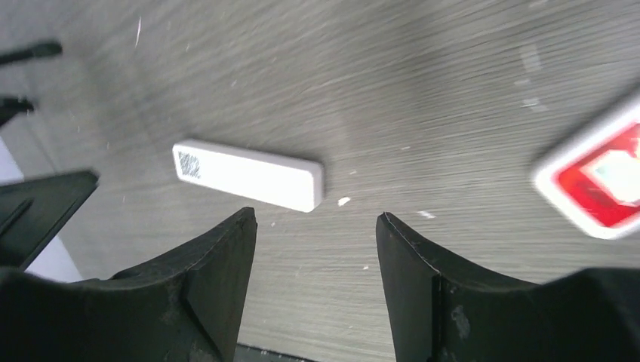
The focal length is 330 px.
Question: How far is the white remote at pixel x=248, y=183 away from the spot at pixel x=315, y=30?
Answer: Roughly 13.1 cm.

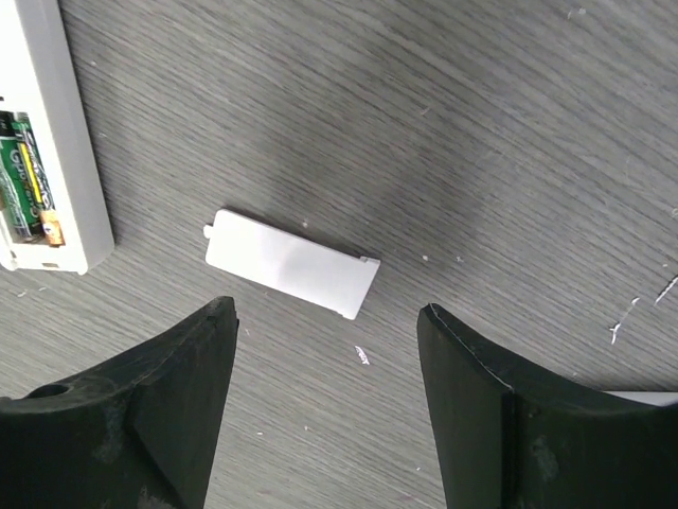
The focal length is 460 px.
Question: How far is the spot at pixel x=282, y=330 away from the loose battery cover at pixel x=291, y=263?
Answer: Roughly 3.4 cm.

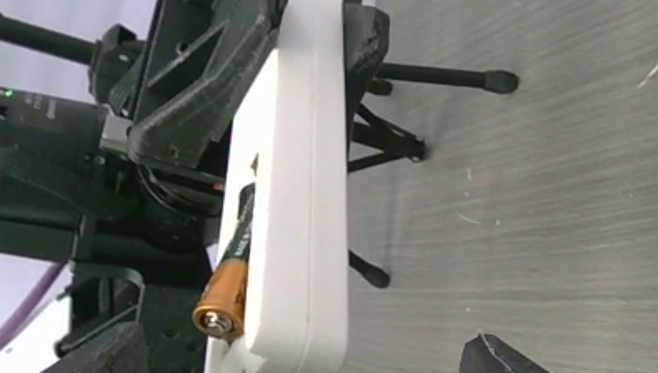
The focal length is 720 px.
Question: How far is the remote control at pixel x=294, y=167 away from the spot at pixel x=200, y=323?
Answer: Roughly 3.8 cm.

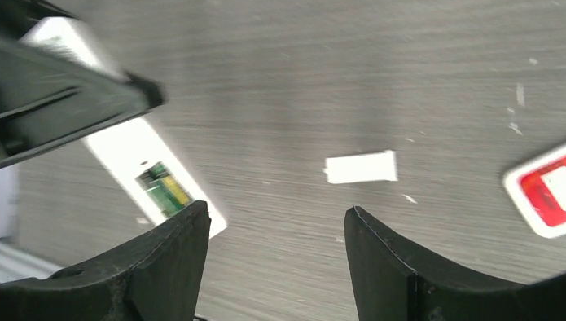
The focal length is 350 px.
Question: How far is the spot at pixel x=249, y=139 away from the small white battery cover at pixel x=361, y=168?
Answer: Roughly 12.5 cm.

